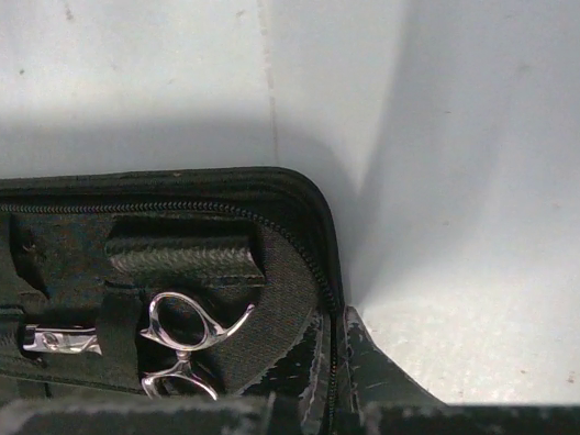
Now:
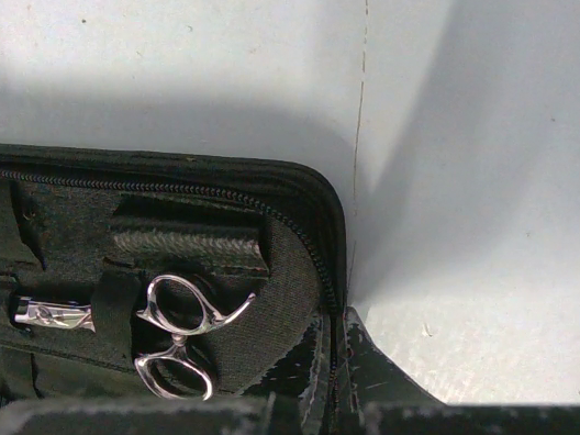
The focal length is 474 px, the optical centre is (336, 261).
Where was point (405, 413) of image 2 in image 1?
on the gripper
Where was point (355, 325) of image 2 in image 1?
on the gripper
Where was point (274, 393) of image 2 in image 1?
on the gripper
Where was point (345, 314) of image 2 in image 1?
on the gripper
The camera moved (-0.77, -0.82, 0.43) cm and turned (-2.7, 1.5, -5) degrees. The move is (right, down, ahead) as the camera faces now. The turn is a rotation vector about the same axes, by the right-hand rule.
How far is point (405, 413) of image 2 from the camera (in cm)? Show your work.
Same point in image 1: it moves with the camera, so can't triangulate
Depth by eye ≈ 3.4 cm
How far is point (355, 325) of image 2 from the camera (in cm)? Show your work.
Same point in image 1: it moves with the camera, so can't triangulate
Depth by eye ≈ 12.2 cm
